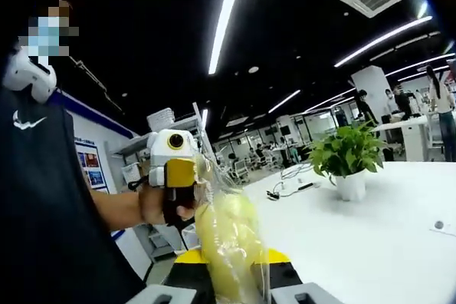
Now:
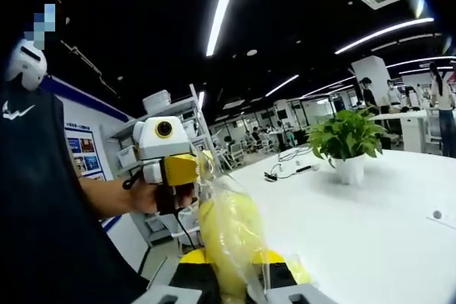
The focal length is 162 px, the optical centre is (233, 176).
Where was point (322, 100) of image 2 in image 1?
[324, 114]
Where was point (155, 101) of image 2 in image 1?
[159, 119]
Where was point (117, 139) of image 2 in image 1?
[122, 155]
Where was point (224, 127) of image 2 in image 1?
[228, 144]
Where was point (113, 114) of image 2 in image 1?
[118, 130]
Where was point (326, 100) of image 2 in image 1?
[329, 113]
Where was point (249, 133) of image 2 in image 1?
[253, 150]
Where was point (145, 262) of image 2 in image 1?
[148, 276]
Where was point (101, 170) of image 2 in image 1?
[105, 186]
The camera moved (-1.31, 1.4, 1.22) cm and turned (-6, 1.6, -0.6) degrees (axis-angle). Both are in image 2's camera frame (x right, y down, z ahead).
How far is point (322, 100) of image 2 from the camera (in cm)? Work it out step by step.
Match in image 1: (324, 114)
Lens distortion: too large to triangulate
Estimated depth ~ 490.7 cm
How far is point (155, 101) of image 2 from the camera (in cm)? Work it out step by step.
Match in image 1: (159, 119)
Lens distortion: too large to triangulate
Estimated depth ~ 203.0 cm
